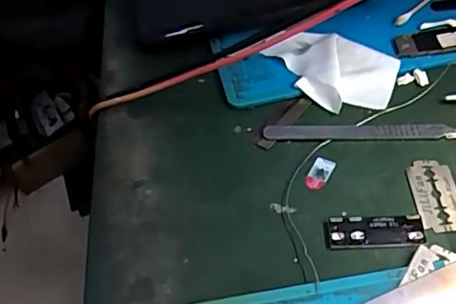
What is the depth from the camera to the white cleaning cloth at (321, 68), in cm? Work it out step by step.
Edges: (260, 51), (388, 103)
True span across the view ≈ 8.3 cm
Span in pixels = √((388 - 260)² + (103 - 51)²) = 138 px
Focal length ≈ 540 px
Distance = focal length · true span / span in pixels = 540 · 8.3 / 138 = 32.5 cm
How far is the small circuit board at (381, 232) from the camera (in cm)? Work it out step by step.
Edges: (324, 233), (424, 228)
True span across the view ≈ 4.6 cm
Span in pixels = √((424 - 324)² + (233 - 228)²) = 100 px
Distance = focal length · true span / span in pixels = 540 · 4.6 / 100 = 24.8 cm
